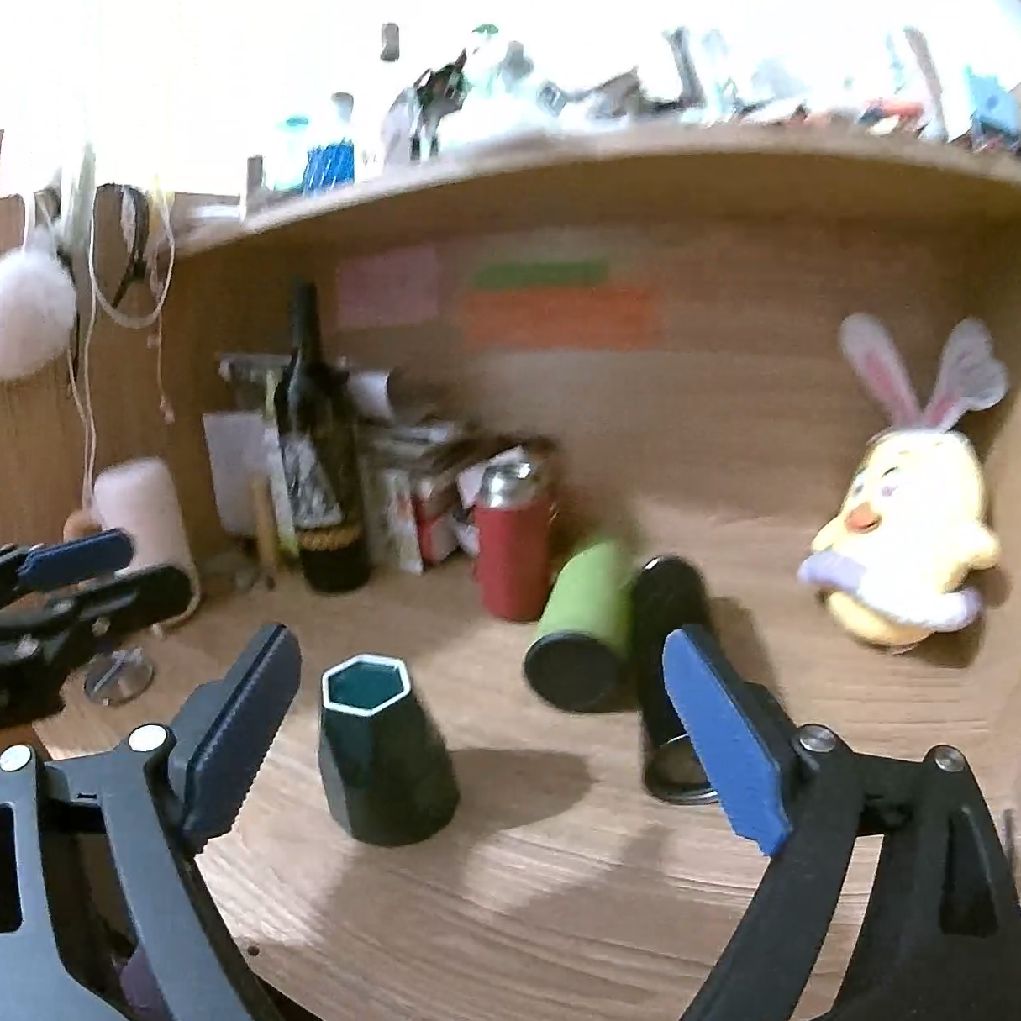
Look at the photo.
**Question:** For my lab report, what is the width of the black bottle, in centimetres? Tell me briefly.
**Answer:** 6.8 cm or so.

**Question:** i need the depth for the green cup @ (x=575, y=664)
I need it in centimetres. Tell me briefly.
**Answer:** Depth: 30.9 cm.

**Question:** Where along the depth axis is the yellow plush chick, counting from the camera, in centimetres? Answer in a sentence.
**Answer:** Its depth is about 28.2 cm.

